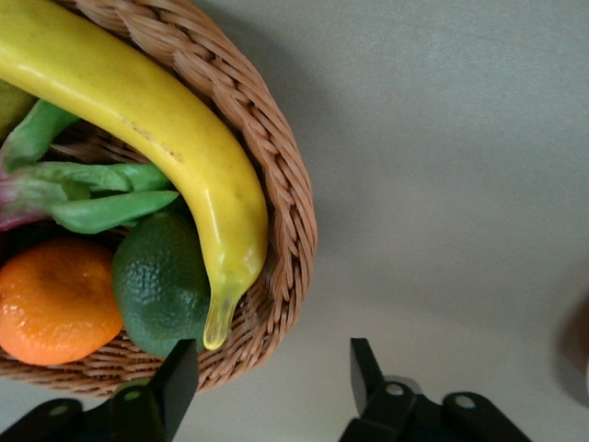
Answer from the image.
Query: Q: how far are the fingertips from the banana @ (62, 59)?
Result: About 152 mm.
